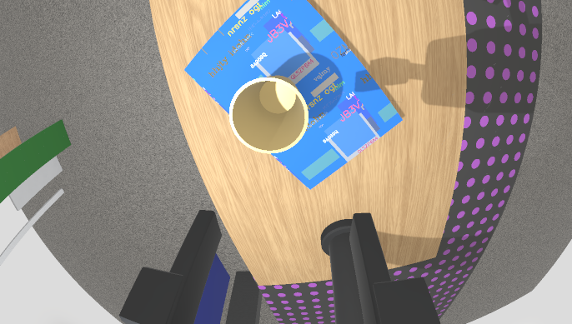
- how far away is the cup at pixel x=268, y=114 from the book at pixel x=308, y=61
- Roughly 7.8 cm
- How far is the book at pixel x=308, y=61 from where the picture was taken?
- Roughly 25.6 cm
- Is pixel x=273, y=264 set back farther from the camera than the cup at pixel x=268, y=114?
- Yes
- Could you estimate how far pixel x=143, y=171 is from the camera?
- Roughly 139.3 cm
- Taking depth into account, what's the distance between pixel x=102, y=157 and pixel x=143, y=171?
- Roughly 38.3 cm
- ok so pixel x=328, y=127 and pixel x=102, y=157, which one is further away from the camera in this shot
- Pixel x=102, y=157
